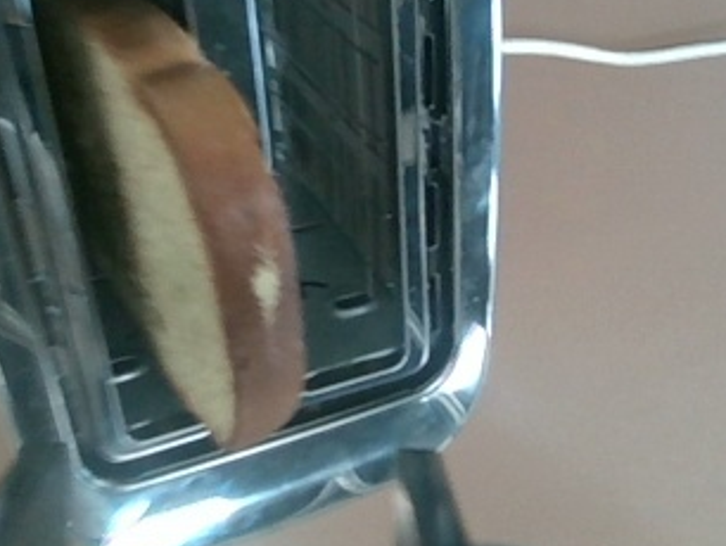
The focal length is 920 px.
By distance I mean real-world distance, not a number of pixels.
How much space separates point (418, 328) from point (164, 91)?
142 millimetres

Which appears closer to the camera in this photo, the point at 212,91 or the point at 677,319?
the point at 212,91

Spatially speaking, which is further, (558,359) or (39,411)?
(558,359)

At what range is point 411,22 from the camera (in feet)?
0.786

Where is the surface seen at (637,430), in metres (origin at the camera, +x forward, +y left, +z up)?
(0.661, -0.187, -0.106)

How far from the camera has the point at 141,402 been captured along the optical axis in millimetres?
266

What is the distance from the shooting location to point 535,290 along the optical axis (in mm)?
557

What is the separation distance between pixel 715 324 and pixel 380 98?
44.4 centimetres

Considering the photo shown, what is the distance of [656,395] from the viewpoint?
25.56 inches

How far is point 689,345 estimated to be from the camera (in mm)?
636

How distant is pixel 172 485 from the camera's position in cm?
27.9

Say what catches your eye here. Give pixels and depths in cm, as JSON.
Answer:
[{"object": "brown-crusted square bread slice", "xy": [179, 200], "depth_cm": 18.9}]

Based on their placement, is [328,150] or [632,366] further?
[632,366]

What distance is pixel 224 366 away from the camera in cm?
20.9

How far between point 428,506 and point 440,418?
6.76 inches

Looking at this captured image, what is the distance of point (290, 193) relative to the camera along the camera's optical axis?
14.21 inches

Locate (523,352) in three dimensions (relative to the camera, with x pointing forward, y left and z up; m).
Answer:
(0.579, -0.097, -0.047)

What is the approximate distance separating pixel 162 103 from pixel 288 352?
6.2cm
